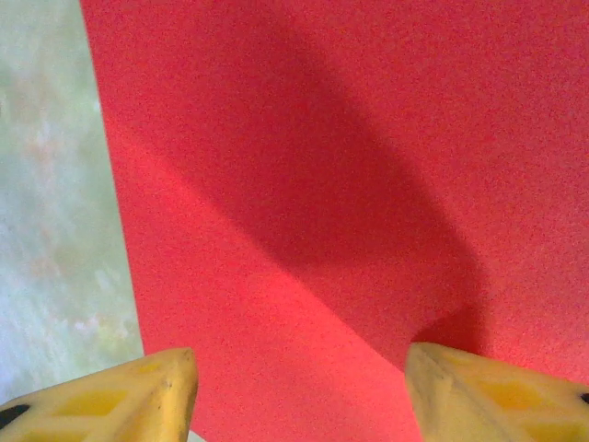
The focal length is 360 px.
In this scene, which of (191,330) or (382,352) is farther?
(191,330)

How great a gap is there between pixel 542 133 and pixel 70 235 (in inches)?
7.90

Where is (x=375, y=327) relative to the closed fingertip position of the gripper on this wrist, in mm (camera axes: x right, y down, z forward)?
(19, -8, 3)

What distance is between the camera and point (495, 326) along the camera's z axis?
78mm

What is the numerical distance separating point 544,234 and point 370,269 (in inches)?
1.49

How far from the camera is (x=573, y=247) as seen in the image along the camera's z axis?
0.216 feet

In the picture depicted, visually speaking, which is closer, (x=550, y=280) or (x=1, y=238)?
(x=550, y=280)

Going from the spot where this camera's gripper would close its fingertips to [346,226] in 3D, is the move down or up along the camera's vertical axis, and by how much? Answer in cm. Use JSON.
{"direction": "up", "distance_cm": 3.5}

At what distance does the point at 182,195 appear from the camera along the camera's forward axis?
120 mm

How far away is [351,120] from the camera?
0.081 m

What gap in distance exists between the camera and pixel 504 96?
0.211ft

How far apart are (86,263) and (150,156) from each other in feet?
0.308

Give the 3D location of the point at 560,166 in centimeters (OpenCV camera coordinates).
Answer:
(4.7, -1.0, 6.3)

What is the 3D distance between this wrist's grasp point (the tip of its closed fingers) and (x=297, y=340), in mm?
20

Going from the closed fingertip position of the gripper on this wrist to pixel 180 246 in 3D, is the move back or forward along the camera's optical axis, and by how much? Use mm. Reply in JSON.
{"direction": "forward", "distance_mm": 37}

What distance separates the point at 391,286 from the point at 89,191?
0.451 ft

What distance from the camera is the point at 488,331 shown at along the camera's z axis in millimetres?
80

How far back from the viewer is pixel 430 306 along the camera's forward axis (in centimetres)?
8.5

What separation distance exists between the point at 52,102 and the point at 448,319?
17.3 cm

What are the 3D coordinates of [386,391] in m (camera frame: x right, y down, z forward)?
(0.025, 0.048, 0.101)

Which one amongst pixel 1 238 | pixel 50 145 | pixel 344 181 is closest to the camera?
pixel 344 181

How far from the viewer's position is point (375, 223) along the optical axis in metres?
0.086

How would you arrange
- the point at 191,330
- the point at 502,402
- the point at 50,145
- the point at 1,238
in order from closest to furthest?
the point at 502,402, the point at 191,330, the point at 50,145, the point at 1,238

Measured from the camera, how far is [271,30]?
0.084 m

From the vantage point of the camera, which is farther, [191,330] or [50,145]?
[50,145]

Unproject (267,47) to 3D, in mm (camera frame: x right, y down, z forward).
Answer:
(-7, -42, 86)

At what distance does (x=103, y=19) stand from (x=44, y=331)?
234 millimetres
